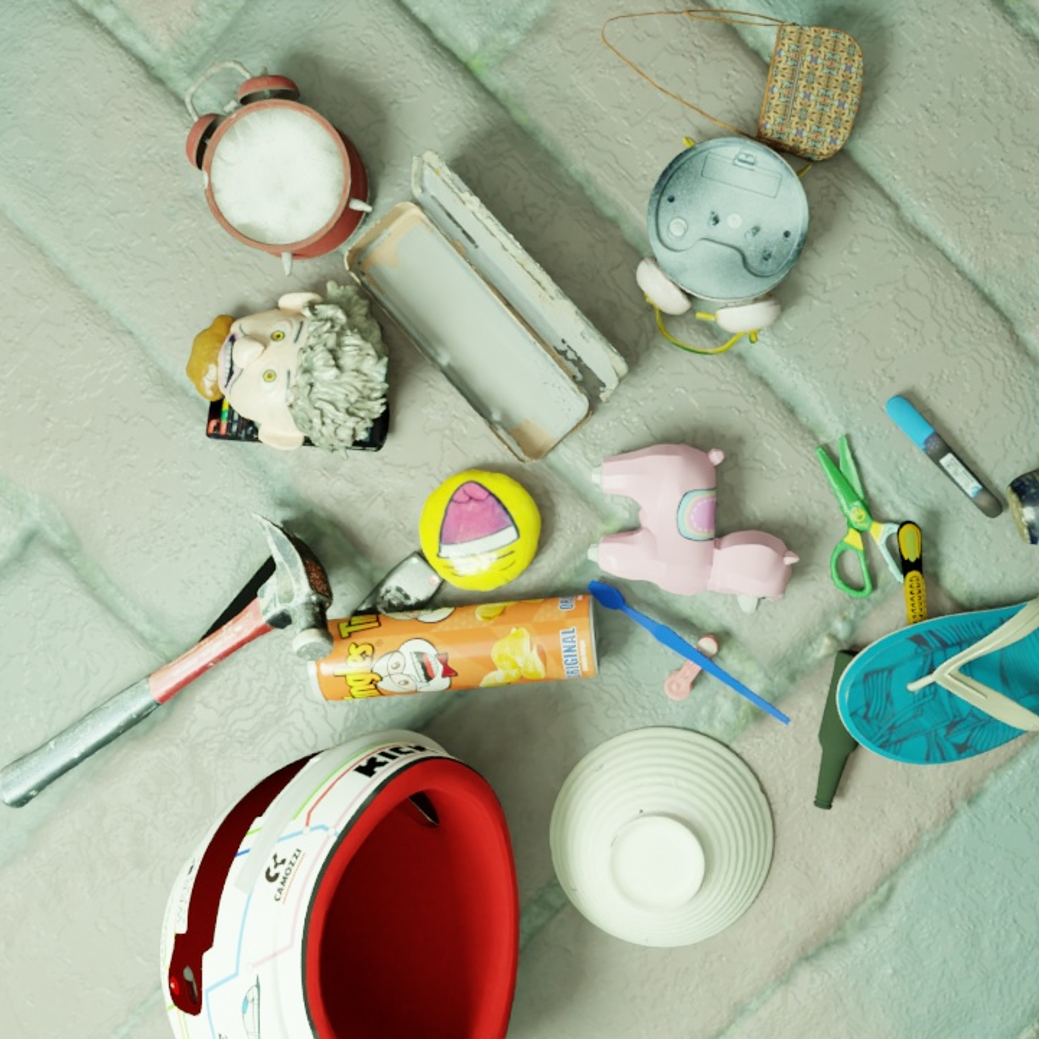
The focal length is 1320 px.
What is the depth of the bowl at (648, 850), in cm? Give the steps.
Opposite edges: (549, 836), (774, 836)
Actual size ≈ 17.2 cm
Apparent size = 774 - 549 = 225 px
Depth = focal length * actual size / apparent size = 1320 * 17.2 / 225 = 100.9 cm
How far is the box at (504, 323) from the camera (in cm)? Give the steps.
Opposite edges: (388, 210), (581, 423)
Actual size ≈ 21.2 cm
Apparent size = sqrt((581 - 388)^2 + (423 - 210)^2) = 287 px
Depth = focal length * actual size / apparent size = 1320 * 21.2 / 287 = 97.5 cm
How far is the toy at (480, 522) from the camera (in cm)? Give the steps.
Opposite edges: (419, 529), (541, 529)
Actual size ≈ 9.4 cm
Apparent size = 541 - 419 = 122 px
Depth = focal length * actual size / apparent size = 1320 * 9.4 / 122 = 101.7 cm
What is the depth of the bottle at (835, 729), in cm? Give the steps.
Opposite edges: (840, 650), (828, 809)
Actual size ≈ 12.3 cm
Apparent size = sqrt((840 - 828)^2 + (809 - 650)^2) = 159 px
Depth = focal length * actual size / apparent size = 1320 * 12.3 / 159 = 102.1 cm
